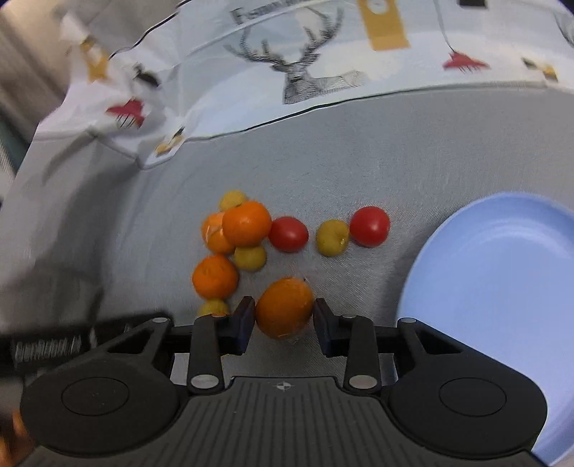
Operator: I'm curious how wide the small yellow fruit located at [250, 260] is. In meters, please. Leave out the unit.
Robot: 0.027
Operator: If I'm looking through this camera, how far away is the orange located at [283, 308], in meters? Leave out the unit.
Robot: 0.135
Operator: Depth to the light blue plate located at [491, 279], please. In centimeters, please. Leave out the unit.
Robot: 14.6
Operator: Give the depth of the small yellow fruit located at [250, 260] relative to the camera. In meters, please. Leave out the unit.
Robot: 0.217
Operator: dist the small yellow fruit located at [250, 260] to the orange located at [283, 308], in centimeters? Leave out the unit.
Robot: 8.8
